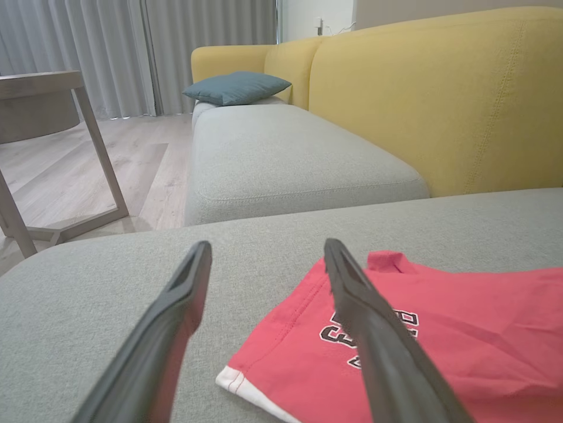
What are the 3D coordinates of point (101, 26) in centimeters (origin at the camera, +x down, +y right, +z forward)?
(-194.0, -187.5, 289.2)

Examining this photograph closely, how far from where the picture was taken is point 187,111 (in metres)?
3.458

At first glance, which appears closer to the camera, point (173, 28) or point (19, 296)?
point (19, 296)

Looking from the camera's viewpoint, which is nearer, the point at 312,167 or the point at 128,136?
the point at 312,167

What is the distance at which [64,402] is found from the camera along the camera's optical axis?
18.5cm

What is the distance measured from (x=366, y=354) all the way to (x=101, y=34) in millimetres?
3931

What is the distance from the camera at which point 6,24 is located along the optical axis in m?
2.659

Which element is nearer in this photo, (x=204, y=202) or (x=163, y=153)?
(x=204, y=202)

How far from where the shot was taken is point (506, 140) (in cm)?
60.2

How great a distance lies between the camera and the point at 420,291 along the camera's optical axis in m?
0.222

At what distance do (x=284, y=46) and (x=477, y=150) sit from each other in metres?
1.779

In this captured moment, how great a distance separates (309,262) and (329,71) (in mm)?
1196

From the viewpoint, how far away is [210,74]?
259.2 cm

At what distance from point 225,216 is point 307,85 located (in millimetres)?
1249

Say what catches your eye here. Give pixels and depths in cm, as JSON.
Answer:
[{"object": "garment", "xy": [478, 329], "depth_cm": 18.1}, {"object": "blue pillow", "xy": [236, 87], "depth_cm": 158.7}]

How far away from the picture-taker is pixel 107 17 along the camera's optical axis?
9.410 feet

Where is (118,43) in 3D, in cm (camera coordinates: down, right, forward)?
(-180.0, -174.9, 299.0)

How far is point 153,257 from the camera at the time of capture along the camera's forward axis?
34.1 cm
